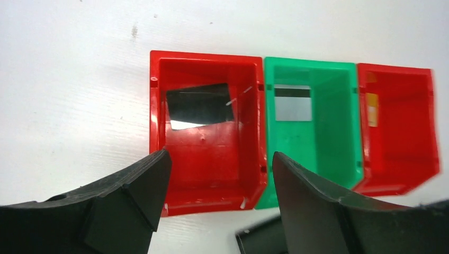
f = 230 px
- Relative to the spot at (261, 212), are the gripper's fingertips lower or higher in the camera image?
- higher
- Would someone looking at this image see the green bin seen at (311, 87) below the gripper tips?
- nope
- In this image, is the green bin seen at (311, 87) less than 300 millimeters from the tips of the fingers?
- yep
